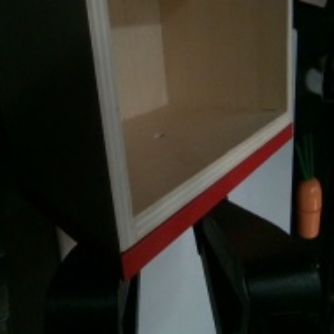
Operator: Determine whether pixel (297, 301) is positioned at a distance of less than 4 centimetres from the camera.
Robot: no
